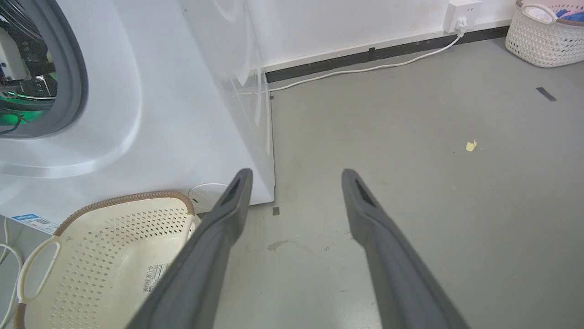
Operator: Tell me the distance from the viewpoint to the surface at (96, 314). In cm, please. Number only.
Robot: 43.9
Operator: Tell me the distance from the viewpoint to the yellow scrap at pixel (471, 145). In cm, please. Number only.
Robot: 54.9
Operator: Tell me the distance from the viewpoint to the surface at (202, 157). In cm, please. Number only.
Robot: 37.2
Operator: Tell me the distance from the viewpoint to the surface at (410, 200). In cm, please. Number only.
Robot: 49.5
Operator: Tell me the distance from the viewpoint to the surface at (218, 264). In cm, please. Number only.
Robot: 6.9
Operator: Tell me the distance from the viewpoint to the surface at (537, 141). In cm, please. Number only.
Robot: 52.0
